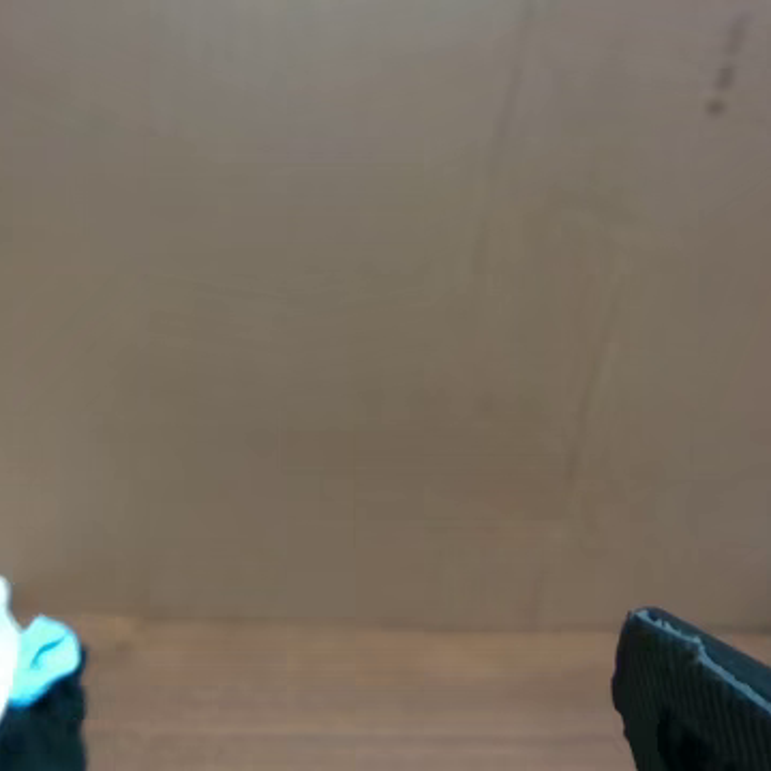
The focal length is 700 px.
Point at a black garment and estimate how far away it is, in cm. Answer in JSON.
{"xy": [37, 739], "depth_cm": 46.3}
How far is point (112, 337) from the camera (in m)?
0.595
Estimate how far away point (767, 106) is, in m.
0.597
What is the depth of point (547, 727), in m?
0.566
